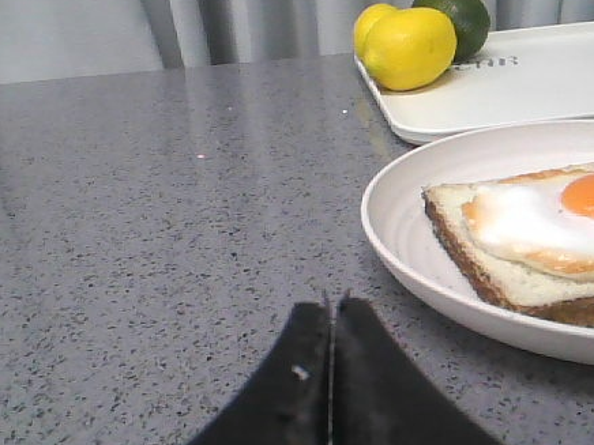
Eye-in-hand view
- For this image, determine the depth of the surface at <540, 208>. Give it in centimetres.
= 27
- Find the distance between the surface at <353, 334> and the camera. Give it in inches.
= 4
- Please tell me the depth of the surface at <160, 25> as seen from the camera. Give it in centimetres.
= 69
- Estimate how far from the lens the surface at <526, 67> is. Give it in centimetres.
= 56
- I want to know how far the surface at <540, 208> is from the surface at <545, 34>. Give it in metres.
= 0.42
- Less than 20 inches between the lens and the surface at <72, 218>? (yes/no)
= Yes.
